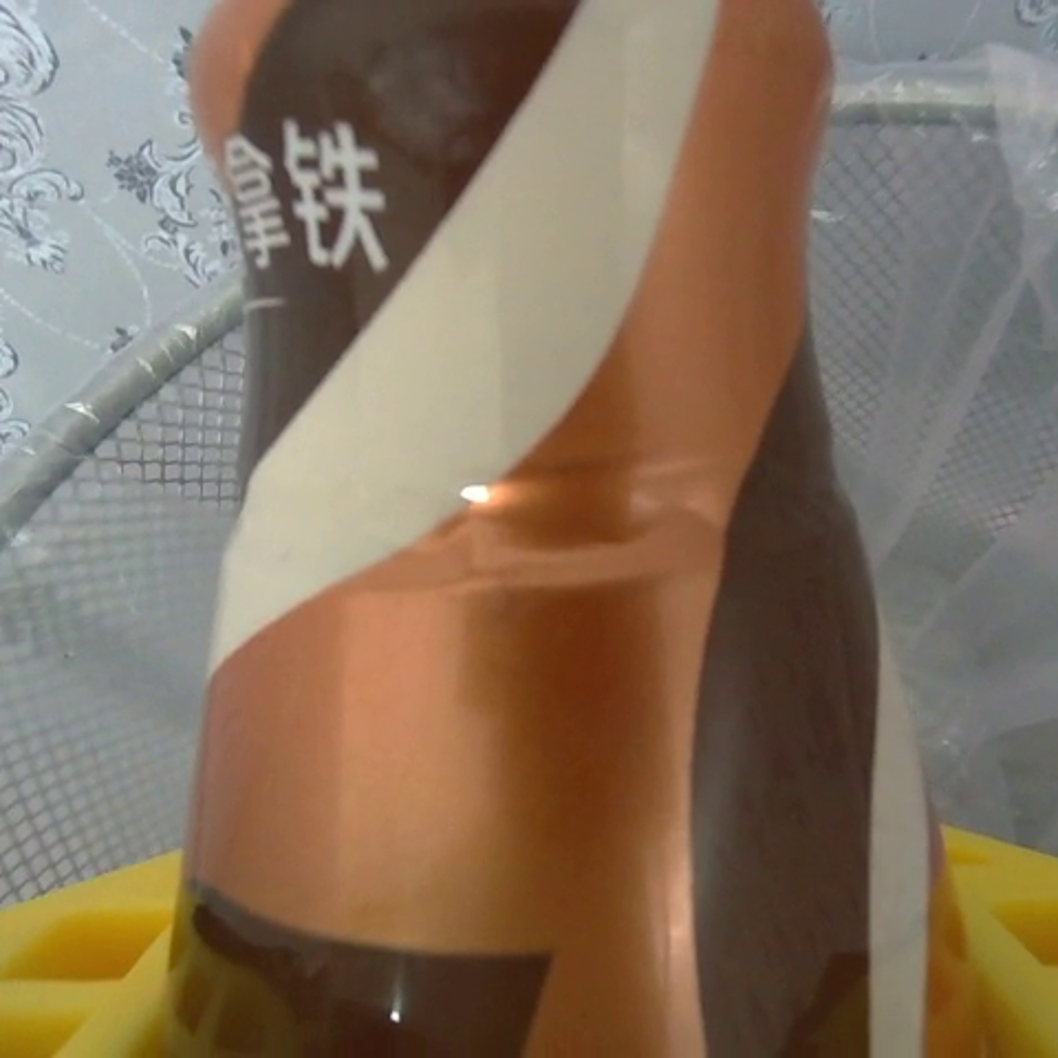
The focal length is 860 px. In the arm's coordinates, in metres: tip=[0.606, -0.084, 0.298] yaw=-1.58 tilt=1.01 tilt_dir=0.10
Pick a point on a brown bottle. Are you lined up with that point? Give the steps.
Brown bottle: pixel (543, 792)
Spot straight below the gripper: (587, 855)
Gap right in the picture ≈ 0.005 m (as if seen from straight overhead; perspective puts the point's pixel left of the landing spot)
Gap up in the picture ≈ -0.006 m (as if seen from straight overhead; perspective puts the point's pixel above the landing spot)
Picture right, in the arm's axes = (cos(yaw), sin(yaw)) = (cos(-1.58), sin(-1.58)) = (-0.009, -1.000)
Picture up, in the arm's axes = (-sin(yaw), cos(yaw)) = (1.000, -0.009)
Move = gap right × picture right + gap up × picture up = 0.005 × (-0.009, -1.000) + (-0.006) × (1.000, -0.009) = (-0.006, -0.005) m
New position = tip + move = (0.606, -0.084) + (-0.006, -0.005) = (0.600, -0.089) m
Length of the move = √((-0.006)² + (-0.005)²) = 0.008 m
Lined up (within 0.02 m)? 0.008 < 0.02, so yes
